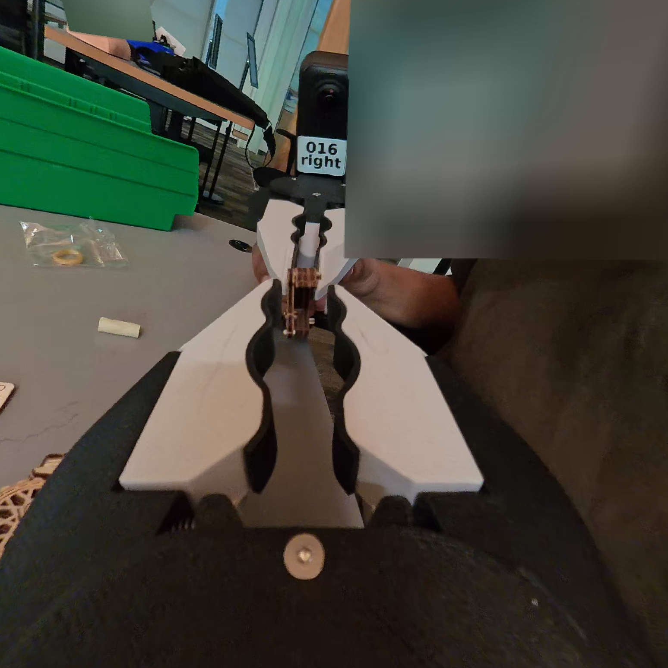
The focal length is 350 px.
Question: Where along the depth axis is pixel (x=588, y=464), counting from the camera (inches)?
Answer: The depth is 6.9 inches.

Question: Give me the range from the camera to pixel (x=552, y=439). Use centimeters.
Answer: About 19.3 centimeters.

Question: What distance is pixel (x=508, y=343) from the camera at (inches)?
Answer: I'd say 9.9 inches.

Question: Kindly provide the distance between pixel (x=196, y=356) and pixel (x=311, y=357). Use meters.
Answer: Looks like 0.231 meters.

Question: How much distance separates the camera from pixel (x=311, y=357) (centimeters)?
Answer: About 32.2 centimeters from the camera.

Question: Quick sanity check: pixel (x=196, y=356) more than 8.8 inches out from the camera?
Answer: no

